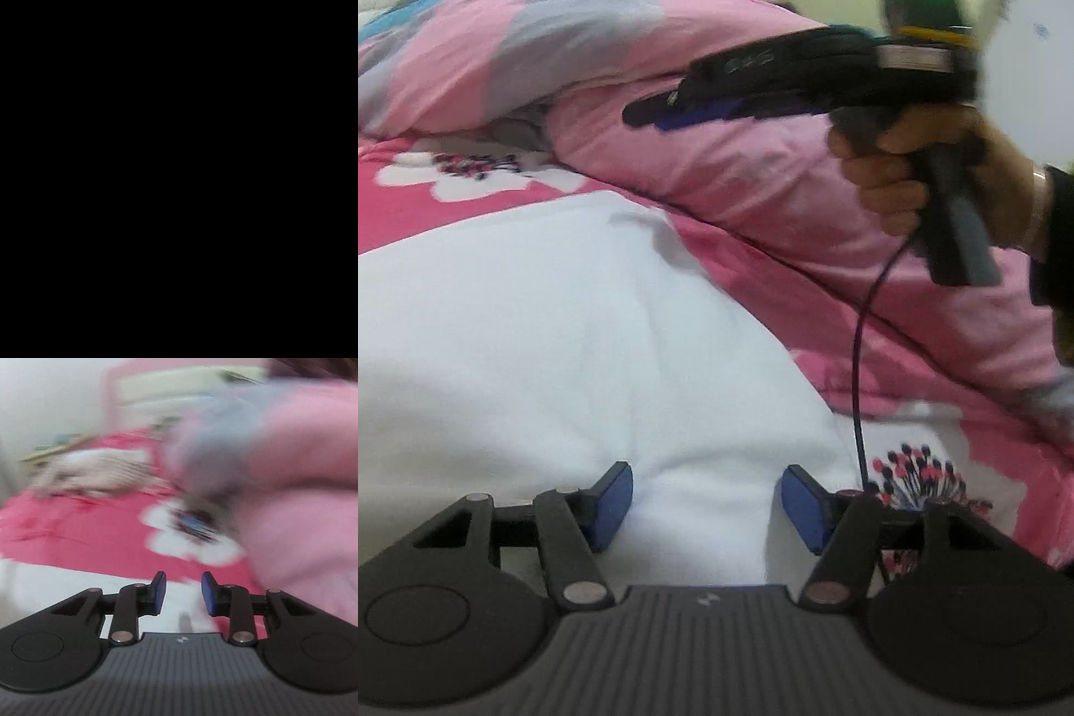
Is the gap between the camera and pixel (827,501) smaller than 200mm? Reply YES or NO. YES
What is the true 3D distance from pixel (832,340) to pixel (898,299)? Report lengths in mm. About 83mm.
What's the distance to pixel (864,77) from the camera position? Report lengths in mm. Roughly 140mm.
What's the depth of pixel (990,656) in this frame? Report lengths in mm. It's about 37mm away.
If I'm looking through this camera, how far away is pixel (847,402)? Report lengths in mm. Depth: 261mm.
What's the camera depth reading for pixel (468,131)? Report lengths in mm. Around 357mm.
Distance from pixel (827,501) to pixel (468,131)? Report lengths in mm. Estimated: 497mm.
